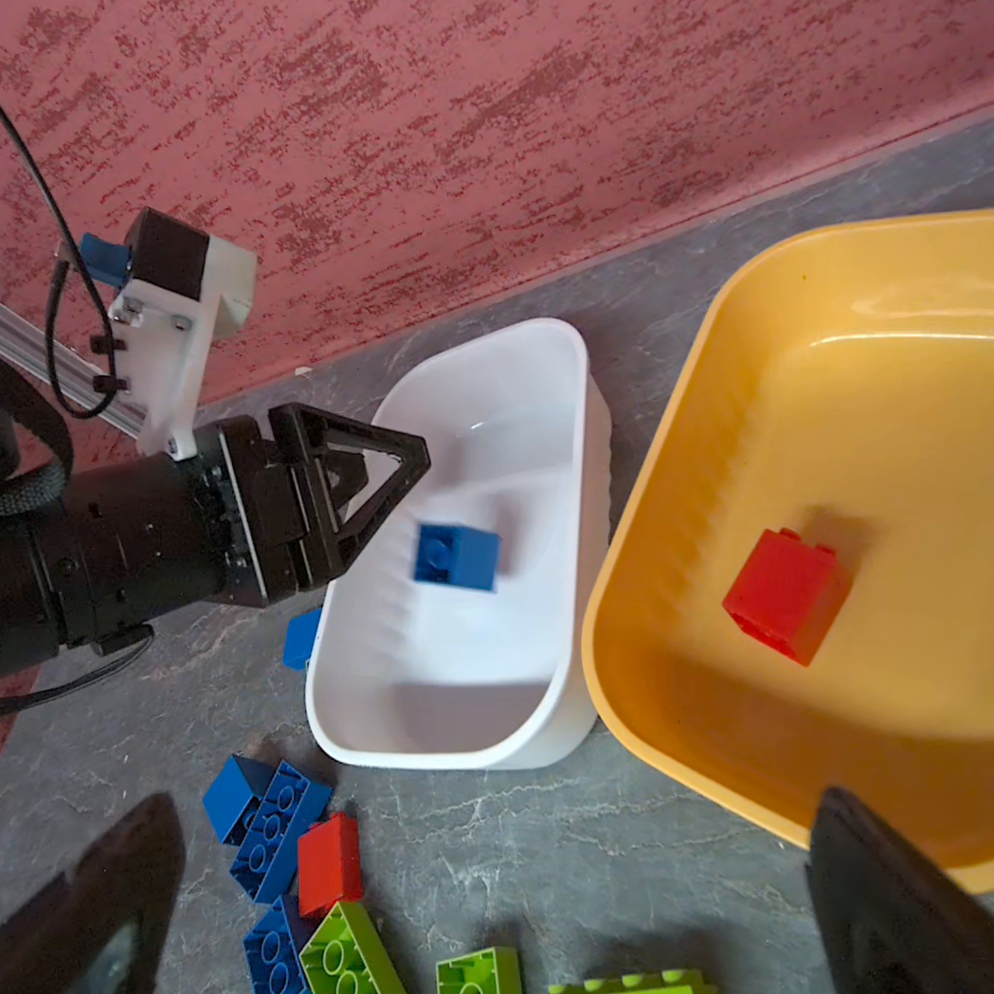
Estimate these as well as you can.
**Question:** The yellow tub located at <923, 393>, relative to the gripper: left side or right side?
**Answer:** right

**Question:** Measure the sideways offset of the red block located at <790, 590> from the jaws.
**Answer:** 0.129 m to the right

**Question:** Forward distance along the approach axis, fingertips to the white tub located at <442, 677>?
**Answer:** about 0.228 m

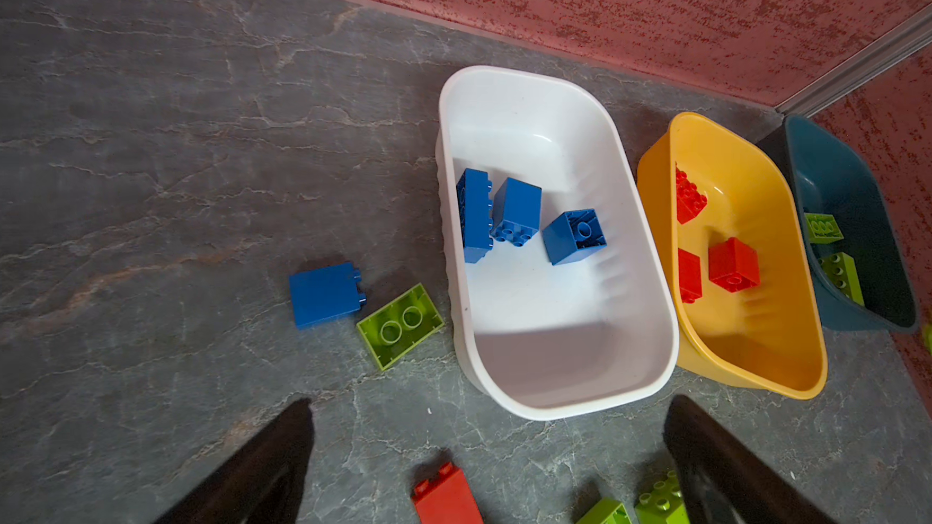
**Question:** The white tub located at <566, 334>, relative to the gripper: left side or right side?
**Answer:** right

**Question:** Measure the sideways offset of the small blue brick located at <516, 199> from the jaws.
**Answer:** 0.025 m to the right

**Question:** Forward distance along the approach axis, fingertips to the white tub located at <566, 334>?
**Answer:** about 0.160 m

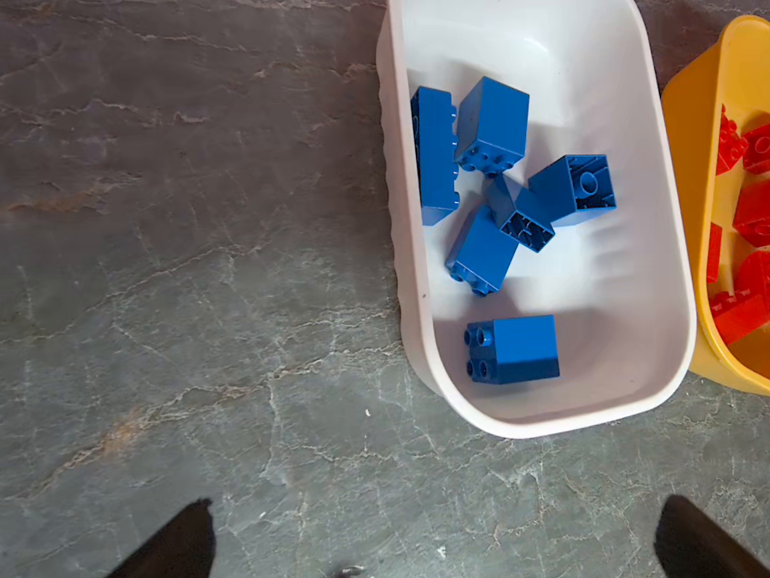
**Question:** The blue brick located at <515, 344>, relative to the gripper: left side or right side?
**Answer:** right

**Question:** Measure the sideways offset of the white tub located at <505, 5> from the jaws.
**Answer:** 0.048 m to the right

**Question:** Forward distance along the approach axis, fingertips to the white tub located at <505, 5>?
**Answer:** about 0.265 m

